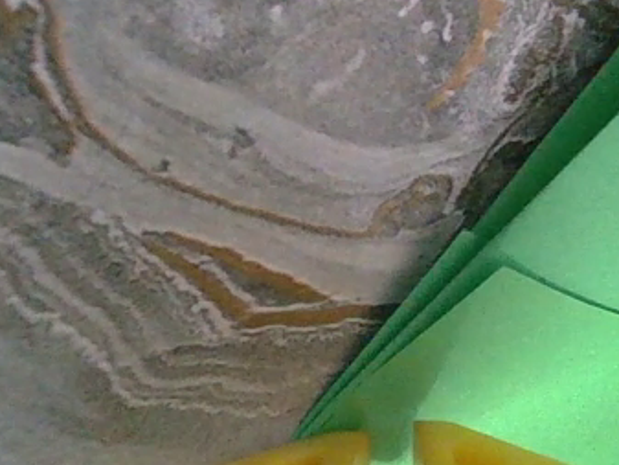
The point at (318,329) appears at a camera distance of 3.1 inches.
The range from the camera to the point at (548,54) is 2.9 inches.
The point at (583,416) is more remote from the camera than the point at (539,232) by 1.1 inches.
